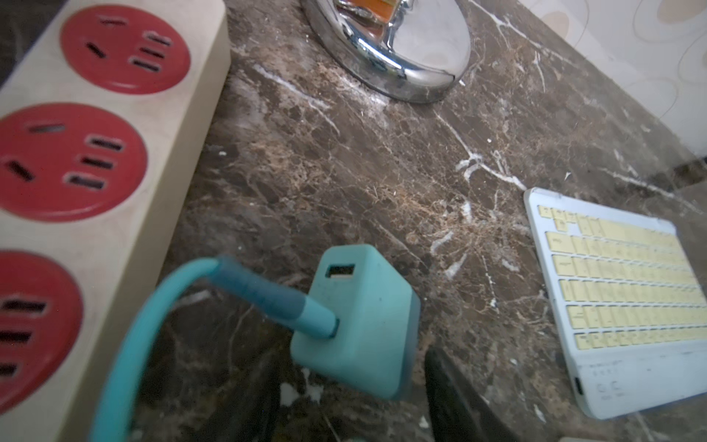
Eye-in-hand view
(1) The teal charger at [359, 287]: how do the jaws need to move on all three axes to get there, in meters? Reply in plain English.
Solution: Relative to the gripper's fingertips, the teal charger at [359, 287] is positioned 0.002 m right, 0.034 m up and 0.001 m back.
